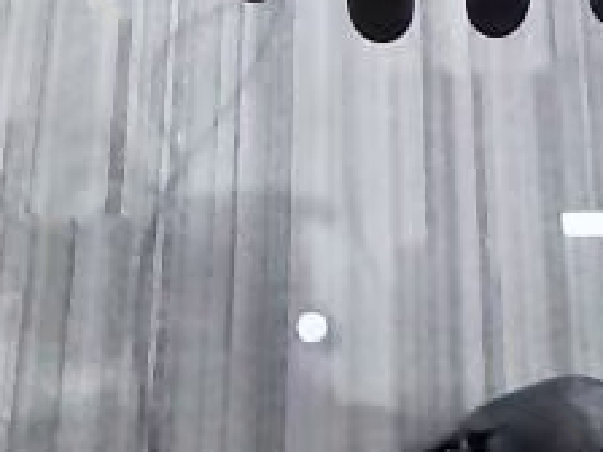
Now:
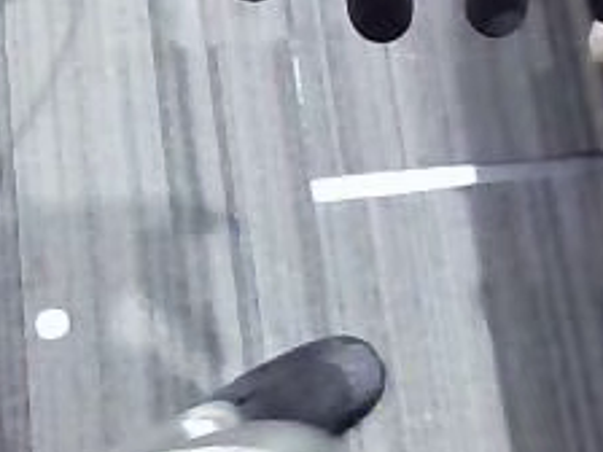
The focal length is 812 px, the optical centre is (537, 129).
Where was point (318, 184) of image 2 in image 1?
[569, 217]
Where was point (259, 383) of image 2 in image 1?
[500, 415]
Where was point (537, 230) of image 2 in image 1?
out of view
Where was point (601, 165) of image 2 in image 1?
out of view
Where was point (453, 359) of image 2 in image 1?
out of view
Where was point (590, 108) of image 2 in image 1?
out of view
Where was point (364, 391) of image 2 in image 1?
out of view
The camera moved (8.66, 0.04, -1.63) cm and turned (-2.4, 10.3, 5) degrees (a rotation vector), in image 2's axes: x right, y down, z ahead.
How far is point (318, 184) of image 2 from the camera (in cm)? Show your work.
Match in image 1: (569, 217)
Lens distortion: small
With the camera's turn undone = (569, 217) rotated by (2.4, -10.3, -5) degrees = (429, 187)
Shift in x = 429 - 318 = 111 px
Pixels from centre = 429 - 537 = -108 px
Depth = (focal length × move right - pixels from centre × move ahead) / shift = (812 × 8.66 - (-108) × (-1.63)) / 111 = (7031.92 - 176.04) / 111 = 6855.88 / 111 = 61.8 cm
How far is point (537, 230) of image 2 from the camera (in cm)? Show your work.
Match in image 1: out of view, so can't triangulate
Depth by eye ≈ 64.5 cm
